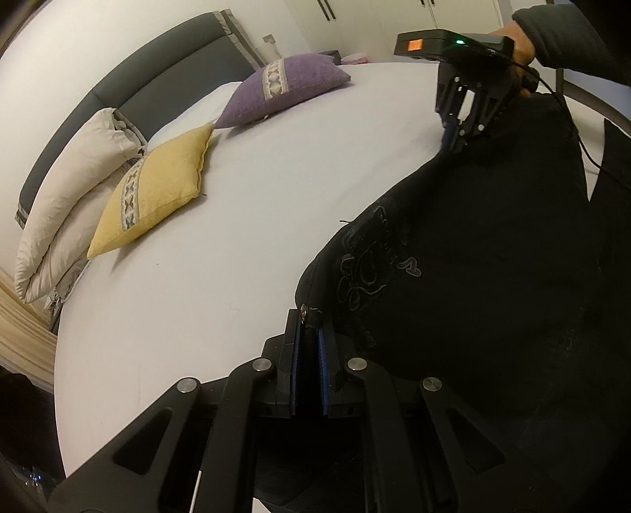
What's the depth to point (112, 347)? Tell me briefly.
Point (112, 347) has a depth from the camera of 14.7 in.

Using depth, how far is point (193, 100) from point (203, 323)? Answer in a sentence.
The real-world distance between point (193, 100) and point (203, 323) is approximately 74.3 in.

So how far is point (183, 115) from point (112, 347)? Tell me briefly.
Point (183, 115) and point (112, 347) are 60.1 in apart.

How far is point (498, 167) from where the picture was taken? Tell me briefly.
The depth at point (498, 167) is 8.4 in.

